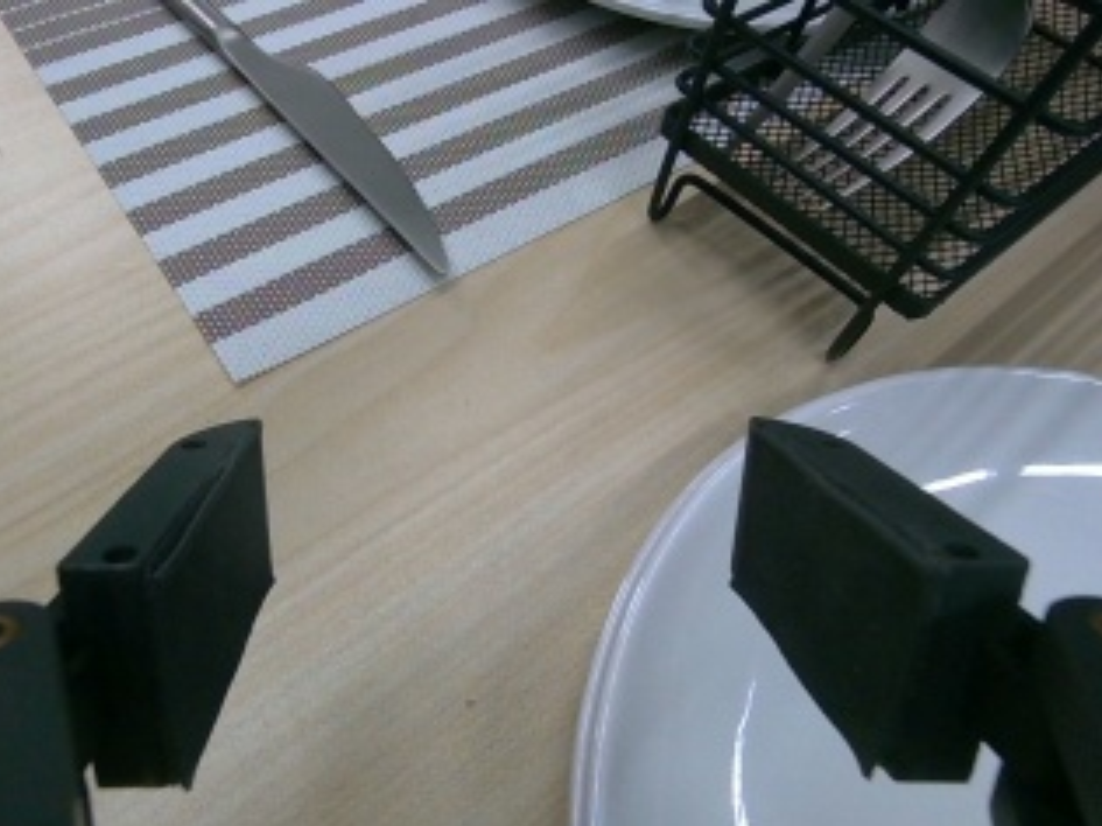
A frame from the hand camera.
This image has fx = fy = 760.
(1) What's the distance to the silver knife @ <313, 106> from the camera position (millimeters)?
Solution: Close to 235 mm.
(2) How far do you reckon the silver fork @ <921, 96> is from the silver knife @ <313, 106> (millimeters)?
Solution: Around 165 mm.
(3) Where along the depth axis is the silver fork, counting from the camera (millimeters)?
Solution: I'd estimate 178 mm.
